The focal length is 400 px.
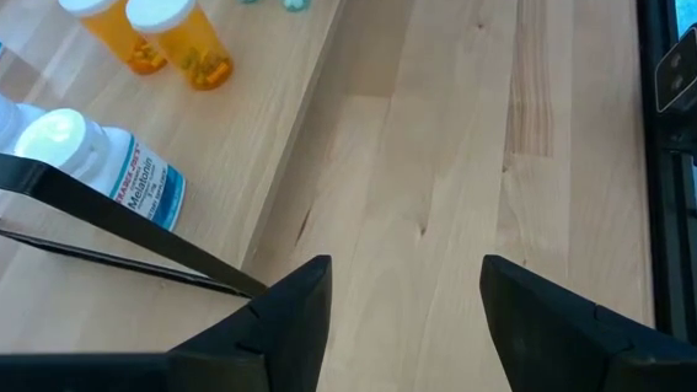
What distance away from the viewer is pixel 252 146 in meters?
0.281

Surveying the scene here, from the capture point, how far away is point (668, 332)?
0.223m

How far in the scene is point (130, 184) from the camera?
8.96 inches

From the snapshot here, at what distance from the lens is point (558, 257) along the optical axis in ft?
0.835

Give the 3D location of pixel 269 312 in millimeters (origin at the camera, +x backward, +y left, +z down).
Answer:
(-73, 14, 21)

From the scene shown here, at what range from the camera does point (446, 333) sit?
0.811 ft

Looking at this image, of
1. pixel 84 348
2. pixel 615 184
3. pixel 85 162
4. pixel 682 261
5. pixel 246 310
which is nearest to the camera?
pixel 246 310

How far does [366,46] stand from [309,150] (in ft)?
0.385

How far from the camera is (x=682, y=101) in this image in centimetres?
24.9

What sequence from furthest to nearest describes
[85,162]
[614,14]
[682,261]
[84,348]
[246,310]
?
[614,14]
[84,348]
[682,261]
[85,162]
[246,310]

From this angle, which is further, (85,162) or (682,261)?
(682,261)

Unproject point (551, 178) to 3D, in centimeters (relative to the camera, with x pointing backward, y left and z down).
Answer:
(-27.9, -14.6, -1.2)

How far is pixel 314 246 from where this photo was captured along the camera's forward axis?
29.1 cm

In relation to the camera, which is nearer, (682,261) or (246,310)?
(246,310)

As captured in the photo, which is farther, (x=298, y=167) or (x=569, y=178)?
(x=298, y=167)

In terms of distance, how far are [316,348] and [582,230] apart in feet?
0.779

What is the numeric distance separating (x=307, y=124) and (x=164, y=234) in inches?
7.41

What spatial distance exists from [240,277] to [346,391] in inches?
3.81

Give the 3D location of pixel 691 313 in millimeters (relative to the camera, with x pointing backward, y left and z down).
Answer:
(-224, -206, 71)

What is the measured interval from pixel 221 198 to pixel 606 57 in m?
0.319

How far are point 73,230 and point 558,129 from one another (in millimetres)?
357

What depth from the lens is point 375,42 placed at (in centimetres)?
36.7

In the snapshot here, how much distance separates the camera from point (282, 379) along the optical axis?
0.222 feet
